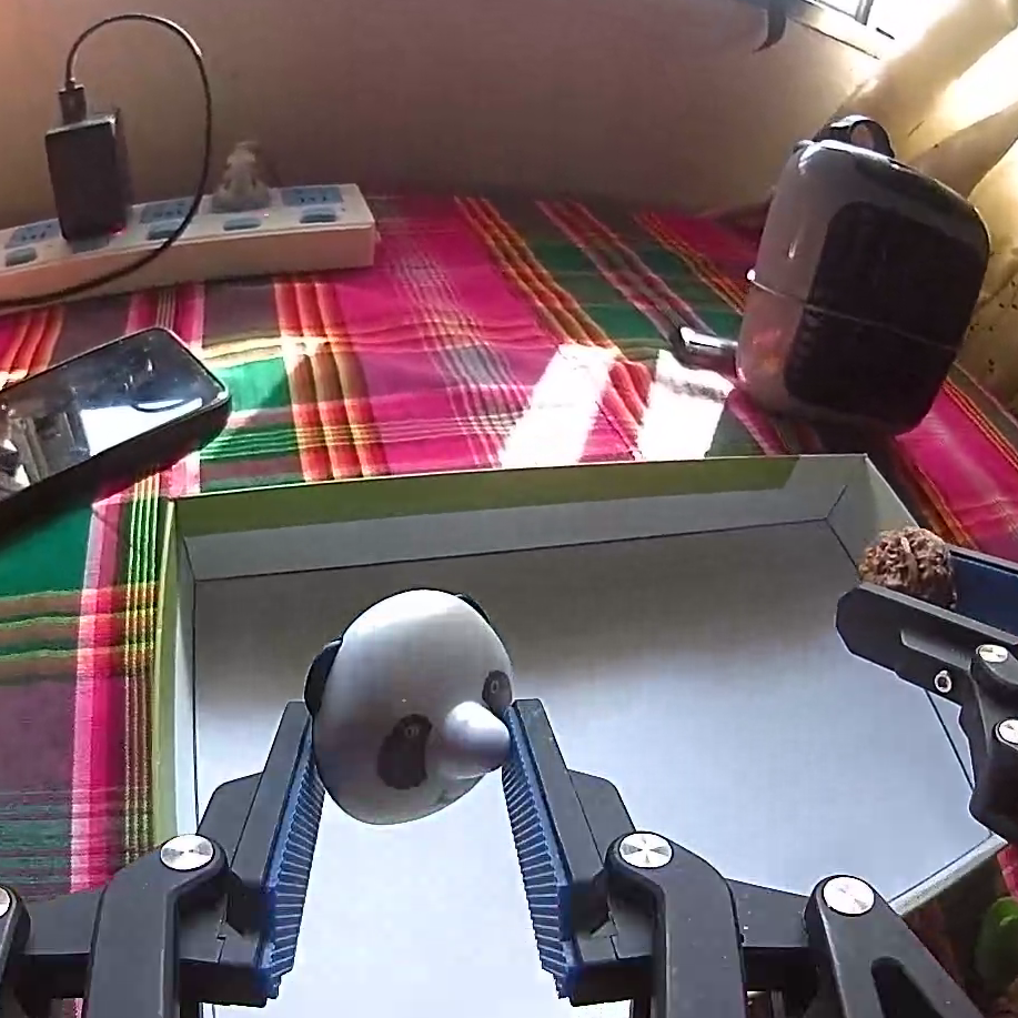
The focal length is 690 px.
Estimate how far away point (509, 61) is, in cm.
38.8
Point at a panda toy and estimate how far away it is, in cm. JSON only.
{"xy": [407, 702], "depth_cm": 10.4}
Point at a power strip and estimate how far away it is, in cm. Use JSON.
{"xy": [321, 225], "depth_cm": 32.4}
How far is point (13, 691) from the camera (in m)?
0.168
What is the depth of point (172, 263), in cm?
31.5
